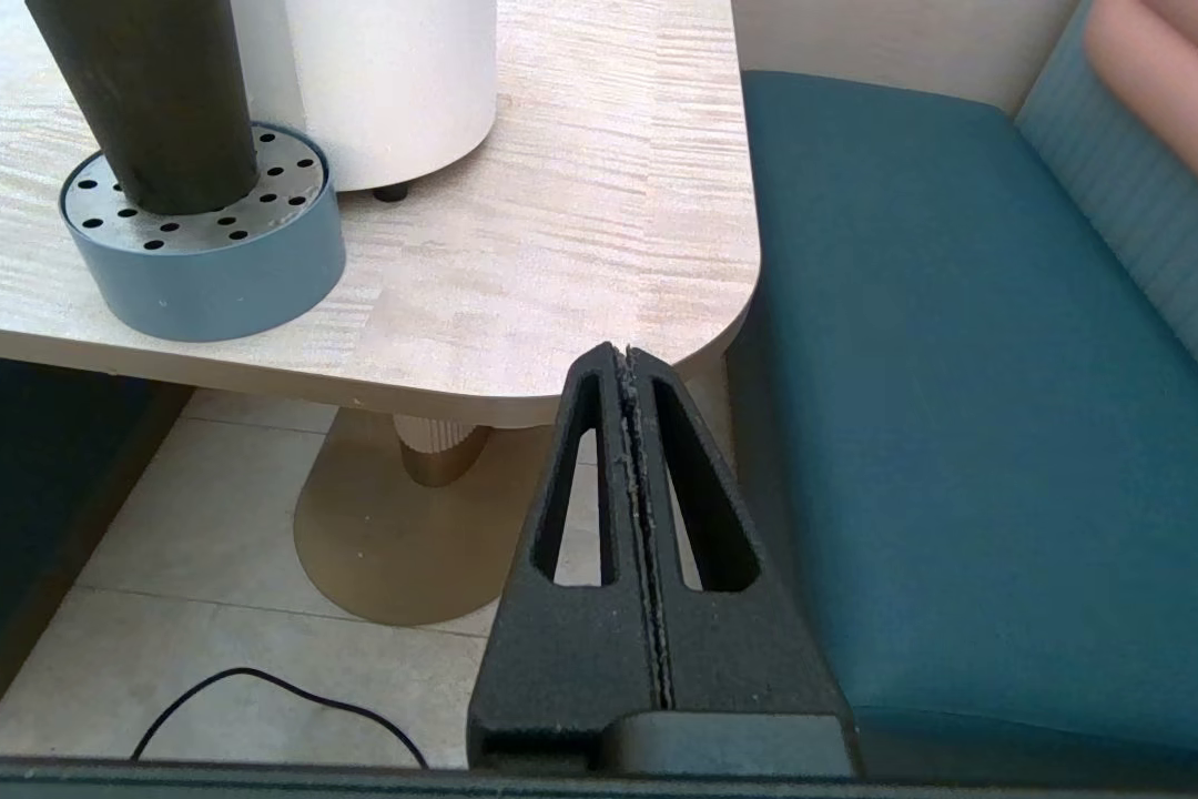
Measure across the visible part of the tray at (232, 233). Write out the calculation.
True size ≈ 11.1 cm
Endpoints: (86, 262), (338, 212)
Size in the image = √((338 − 86)² + (262 − 212)²) = 257 px
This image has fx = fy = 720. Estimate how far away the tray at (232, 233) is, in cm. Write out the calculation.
Depth = focal length × true size ÷ size in the image = 720 × 11.1 ÷ 257 = 31.1 cm
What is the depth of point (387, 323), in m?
0.347
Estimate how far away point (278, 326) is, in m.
0.344
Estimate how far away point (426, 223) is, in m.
0.403
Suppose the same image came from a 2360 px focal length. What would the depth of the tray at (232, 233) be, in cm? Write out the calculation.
Depth = focal length × true size ÷ size in the image = 2360 × 11.1 ÷ 257 = 101.9 cm
